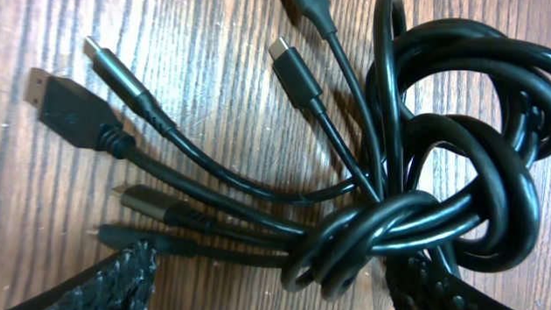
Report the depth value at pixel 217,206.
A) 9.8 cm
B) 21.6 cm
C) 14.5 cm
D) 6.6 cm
A
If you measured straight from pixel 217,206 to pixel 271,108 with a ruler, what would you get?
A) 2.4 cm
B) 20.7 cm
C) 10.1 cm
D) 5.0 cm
D
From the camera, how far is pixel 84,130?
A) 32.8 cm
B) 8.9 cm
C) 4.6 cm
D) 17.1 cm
B
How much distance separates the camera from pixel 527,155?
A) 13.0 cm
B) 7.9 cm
B
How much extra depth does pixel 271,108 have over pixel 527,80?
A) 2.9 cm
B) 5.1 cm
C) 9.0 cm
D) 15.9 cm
B
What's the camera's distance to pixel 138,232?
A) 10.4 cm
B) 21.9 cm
A
